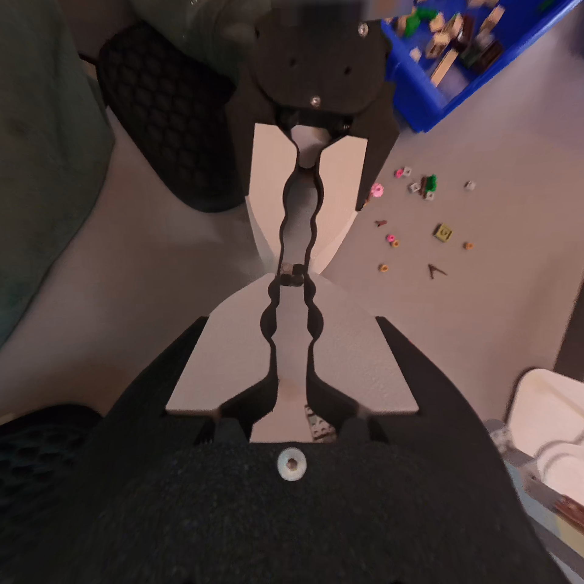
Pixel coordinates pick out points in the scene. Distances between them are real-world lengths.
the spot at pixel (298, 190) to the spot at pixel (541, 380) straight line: 35.3 cm
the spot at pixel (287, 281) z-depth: 16.2 cm
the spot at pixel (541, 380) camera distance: 28.5 cm
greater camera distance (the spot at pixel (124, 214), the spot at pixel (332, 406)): the spot at pixel (124, 214)
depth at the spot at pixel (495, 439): 17.1 cm
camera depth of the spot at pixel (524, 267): 29.0 cm
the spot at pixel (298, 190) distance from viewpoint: 25.6 cm
